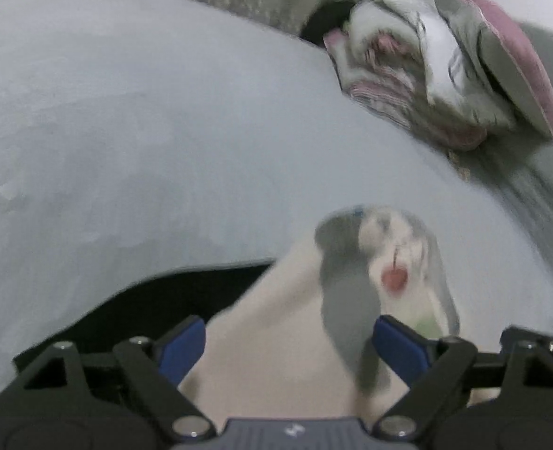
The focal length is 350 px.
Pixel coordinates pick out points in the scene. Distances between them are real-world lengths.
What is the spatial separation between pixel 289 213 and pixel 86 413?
0.361m

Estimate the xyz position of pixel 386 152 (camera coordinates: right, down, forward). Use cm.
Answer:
(25.4, -17.1, 77.7)

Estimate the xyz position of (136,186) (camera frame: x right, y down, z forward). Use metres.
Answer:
(-0.140, -0.039, 0.329)

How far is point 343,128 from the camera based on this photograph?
763 millimetres

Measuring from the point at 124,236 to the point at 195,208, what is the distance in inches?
3.35

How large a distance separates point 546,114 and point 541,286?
53.0 cm

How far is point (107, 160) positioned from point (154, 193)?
0.070m

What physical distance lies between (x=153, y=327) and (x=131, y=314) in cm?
1.7

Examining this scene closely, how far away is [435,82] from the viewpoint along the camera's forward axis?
0.835 metres

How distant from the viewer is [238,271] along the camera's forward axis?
11.46 inches

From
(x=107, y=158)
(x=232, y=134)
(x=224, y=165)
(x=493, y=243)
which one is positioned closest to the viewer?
(x=107, y=158)

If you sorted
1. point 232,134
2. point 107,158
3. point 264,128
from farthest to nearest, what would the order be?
point 264,128, point 232,134, point 107,158

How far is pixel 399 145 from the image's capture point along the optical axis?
35.04 inches

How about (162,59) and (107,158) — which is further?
(162,59)

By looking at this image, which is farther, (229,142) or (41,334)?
(229,142)

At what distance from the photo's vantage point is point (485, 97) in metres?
0.834

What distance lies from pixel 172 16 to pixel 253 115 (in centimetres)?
69.6

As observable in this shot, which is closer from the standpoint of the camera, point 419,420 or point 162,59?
point 419,420

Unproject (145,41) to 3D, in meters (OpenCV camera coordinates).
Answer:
(-0.300, -0.417, 0.675)

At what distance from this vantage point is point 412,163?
2.681 ft

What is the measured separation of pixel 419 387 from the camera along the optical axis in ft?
0.231

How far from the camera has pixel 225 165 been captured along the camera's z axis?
0.429m

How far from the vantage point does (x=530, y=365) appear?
0.236ft
